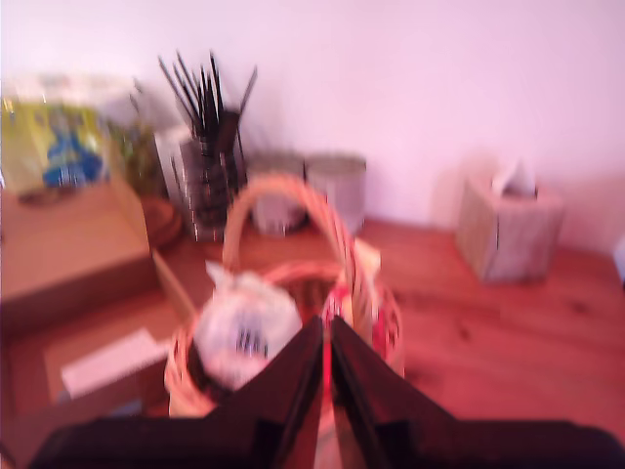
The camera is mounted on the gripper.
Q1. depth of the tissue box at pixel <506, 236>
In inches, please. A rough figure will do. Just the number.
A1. 23

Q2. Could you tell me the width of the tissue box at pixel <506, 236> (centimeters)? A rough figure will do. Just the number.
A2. 14

